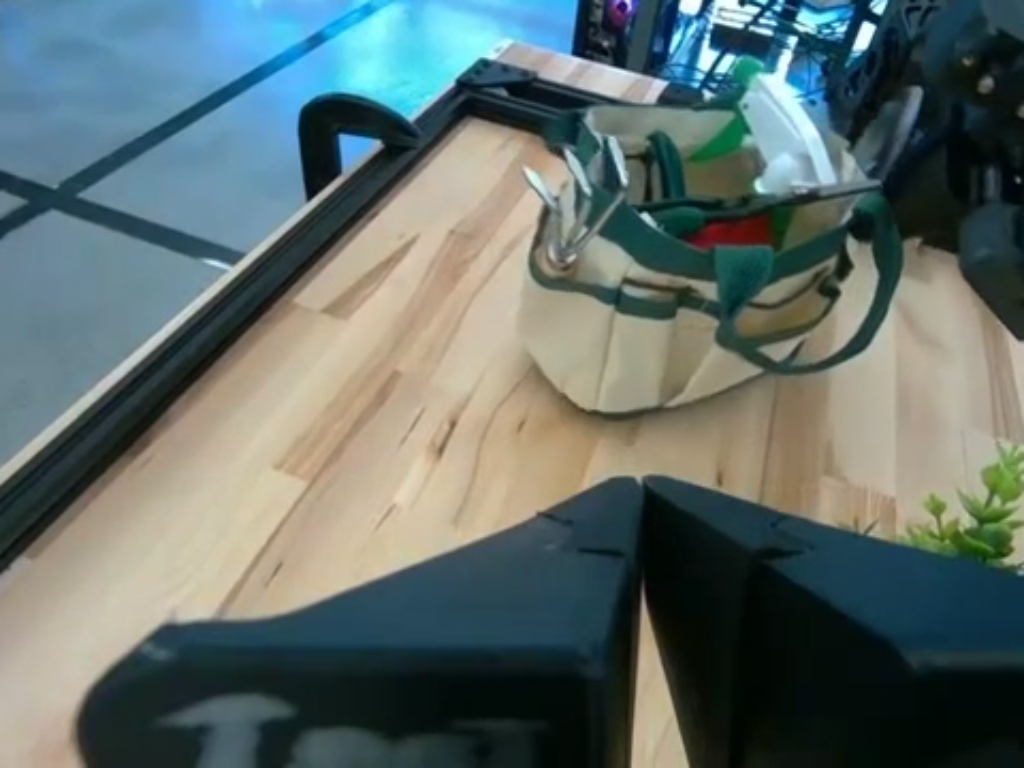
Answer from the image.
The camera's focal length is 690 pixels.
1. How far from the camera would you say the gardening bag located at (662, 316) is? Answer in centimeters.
33.8
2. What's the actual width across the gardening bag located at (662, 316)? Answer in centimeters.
18.5
